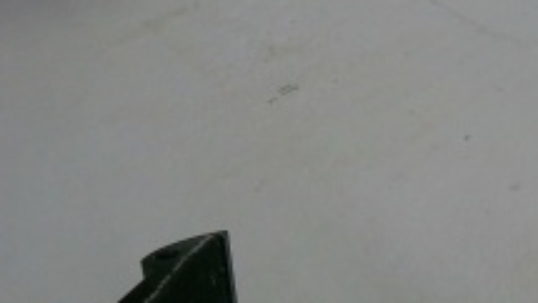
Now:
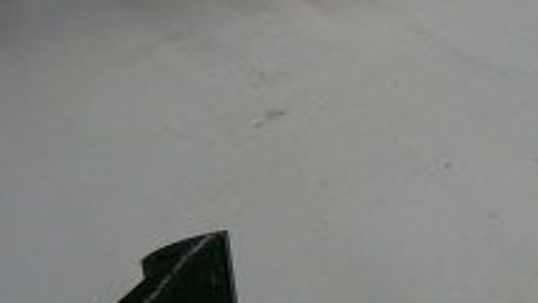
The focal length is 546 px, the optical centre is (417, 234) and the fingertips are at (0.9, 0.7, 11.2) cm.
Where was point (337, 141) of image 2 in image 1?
[352, 115]
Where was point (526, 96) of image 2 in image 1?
out of view
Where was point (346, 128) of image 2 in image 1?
[361, 102]
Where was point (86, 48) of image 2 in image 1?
[90, 24]
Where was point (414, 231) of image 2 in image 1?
[435, 205]
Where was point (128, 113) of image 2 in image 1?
[137, 91]
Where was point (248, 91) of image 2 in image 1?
[259, 66]
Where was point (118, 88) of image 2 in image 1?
[125, 66]
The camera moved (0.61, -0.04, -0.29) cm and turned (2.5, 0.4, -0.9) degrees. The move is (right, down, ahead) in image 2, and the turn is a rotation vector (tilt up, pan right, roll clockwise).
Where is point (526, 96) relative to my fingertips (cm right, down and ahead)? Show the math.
In image 1: out of view, so can't triangulate
Depth ≈ 25.4 cm
Right of the camera = (x − centre x) × depth ÷ focal length = (526 − 417) × 25.4 ÷ 546 = 5.1 cm
Down from the camera = (y − centre y) × depth ÷ focal length = (96 − 234) × 25.4 ÷ 546 = -6.4 cm
From the fingertips = (right, down, depth) − fingertips = (5.1, -6.4, 25.4) − (0.9, 0.7, 11.2) = (4.2, -7.1, 14.2) cm
Between the fingers? no
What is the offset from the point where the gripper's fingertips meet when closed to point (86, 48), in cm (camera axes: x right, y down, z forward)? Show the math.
In image 1: (90, 24)
Lens distortion: small
With the camera's turn undone = (90, 24) rotated by (-2.5, -0.4, 0.9) degrees = (93, 45)
Parallax in x = 93 − 86 = 7 px, too small to triangulate
Depth ≈ 28.2 cm
Right of the camera ≈ -17.3 cm
Down from the camera ≈ -9.7 cm
From the fingertips = (right, down, depth) − fingertips = (-17.3, -9.7, 28.2) − (0.9, 0.7, 11.2) = (-18.2, -10.4, 17.0) cm
Between the fingers? no
